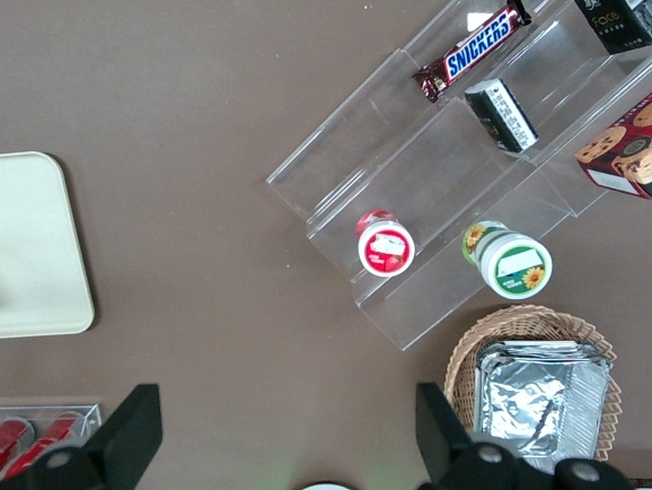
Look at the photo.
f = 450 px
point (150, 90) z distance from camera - 21.5 inches
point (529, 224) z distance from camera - 19.7 inches
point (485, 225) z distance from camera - 16.9 inches
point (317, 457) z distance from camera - 27.3 inches
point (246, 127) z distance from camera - 21.9 inches
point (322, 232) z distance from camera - 22.0 inches
